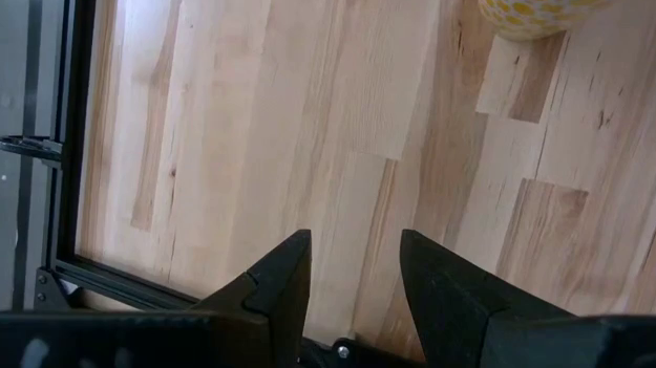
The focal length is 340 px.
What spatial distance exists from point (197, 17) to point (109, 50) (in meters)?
0.103

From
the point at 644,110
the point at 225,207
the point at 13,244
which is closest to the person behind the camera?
the point at 644,110

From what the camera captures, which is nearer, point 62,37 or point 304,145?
point 304,145

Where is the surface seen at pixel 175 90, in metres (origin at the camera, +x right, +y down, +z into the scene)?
(-0.142, -0.087, 0.316)

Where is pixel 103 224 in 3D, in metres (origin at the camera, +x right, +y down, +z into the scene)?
(-0.236, 0.043, 0.355)

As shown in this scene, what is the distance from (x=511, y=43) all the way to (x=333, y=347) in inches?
10.71

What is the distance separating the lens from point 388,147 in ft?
0.885

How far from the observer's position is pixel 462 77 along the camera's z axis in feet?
0.823

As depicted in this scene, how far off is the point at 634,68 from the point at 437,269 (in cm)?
24.9

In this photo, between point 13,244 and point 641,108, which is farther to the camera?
point 13,244

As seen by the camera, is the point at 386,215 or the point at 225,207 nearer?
the point at 386,215

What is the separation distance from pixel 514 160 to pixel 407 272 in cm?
19.1

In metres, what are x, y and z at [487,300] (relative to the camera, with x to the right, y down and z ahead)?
(0.030, 0.022, 0.063)

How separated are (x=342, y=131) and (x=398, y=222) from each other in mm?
87

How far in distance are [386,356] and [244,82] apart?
26.3 centimetres

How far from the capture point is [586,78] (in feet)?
0.755

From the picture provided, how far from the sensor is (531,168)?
244 mm

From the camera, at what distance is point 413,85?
260mm

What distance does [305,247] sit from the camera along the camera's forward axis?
9.3 cm

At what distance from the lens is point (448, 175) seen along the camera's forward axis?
0.260m

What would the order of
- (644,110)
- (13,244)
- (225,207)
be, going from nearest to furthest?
(644,110)
(225,207)
(13,244)

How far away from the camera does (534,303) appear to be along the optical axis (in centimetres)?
6.2

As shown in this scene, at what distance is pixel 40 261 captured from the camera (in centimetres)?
36.5
